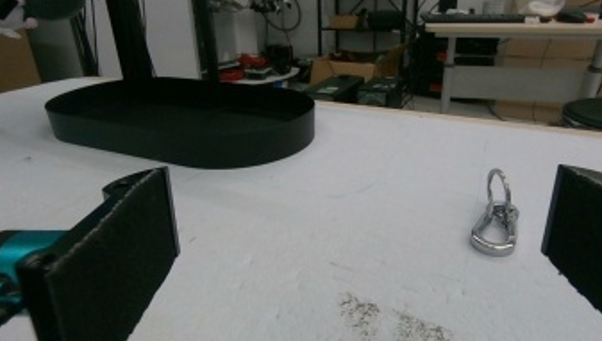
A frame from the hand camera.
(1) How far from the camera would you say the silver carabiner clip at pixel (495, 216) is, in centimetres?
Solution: 23.6 centimetres
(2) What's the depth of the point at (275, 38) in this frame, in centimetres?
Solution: 345.2 centimetres
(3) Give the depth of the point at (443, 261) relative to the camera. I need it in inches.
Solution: 8.1 inches
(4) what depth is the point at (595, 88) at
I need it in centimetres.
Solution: 145.4 centimetres
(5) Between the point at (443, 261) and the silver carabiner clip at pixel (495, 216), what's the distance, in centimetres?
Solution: 5.7 centimetres
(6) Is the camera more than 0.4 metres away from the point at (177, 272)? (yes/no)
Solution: no
